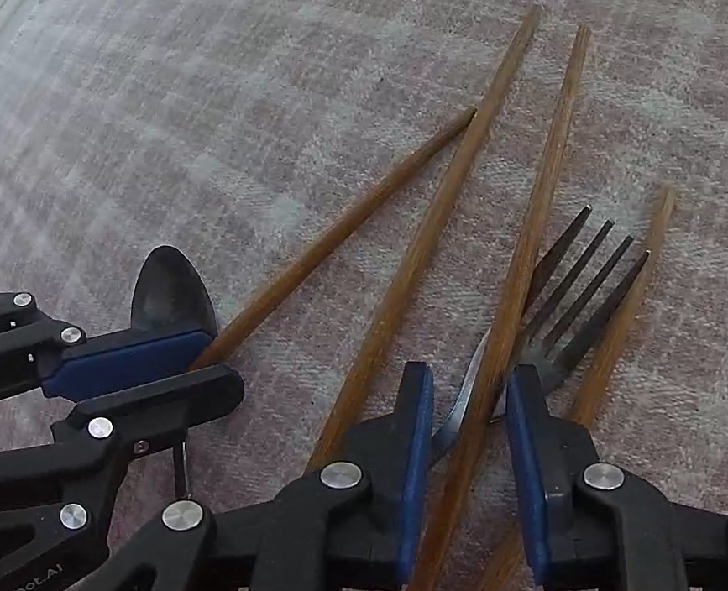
### Find the depth of pixel [63, 340].
(1) 142 millimetres (2) 82 millimetres
1

### How far from the camera would you say the fork located at [575, 297] is?
(1) 125 millimetres (2) 225 millimetres
1

### Pixel [497, 97] — depth?
(1) 214 millimetres (2) 147 millimetres (3) 100 millimetres
2

### From the fork located at [575, 297], how far is pixel [269, 329]?
(1) 131 millimetres (2) 93 millimetres (3) 66 millimetres (4) 185 millimetres
2

### How far away does pixel [416, 345] sit from the point where this was shot?
(1) 142 millimetres (2) 274 millimetres (3) 527 millimetres (4) 1015 millimetres
1

### Along the viewing direction, how far away is pixel [487, 141]?
(1) 228 millimetres (2) 146 millimetres
2

